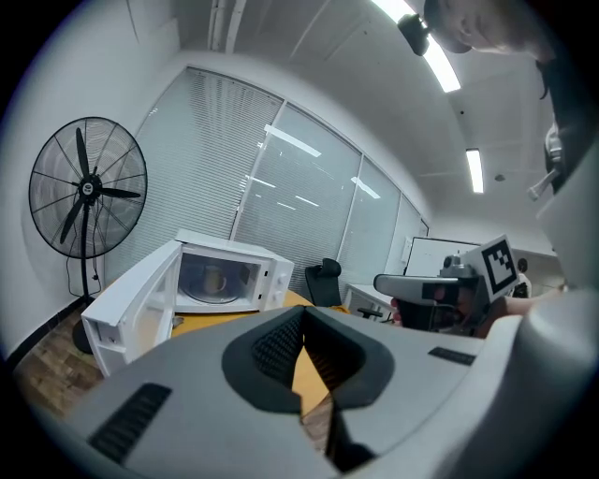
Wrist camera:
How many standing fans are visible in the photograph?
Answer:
There is one standing fan.
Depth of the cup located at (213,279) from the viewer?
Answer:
0.48 meters
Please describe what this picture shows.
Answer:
The picture shows a fisheye view past a gripper's dark jaws toward an open white microwave on a yellow surface, in a room with a large black fan, windows with blinds, and part of a person at the right.
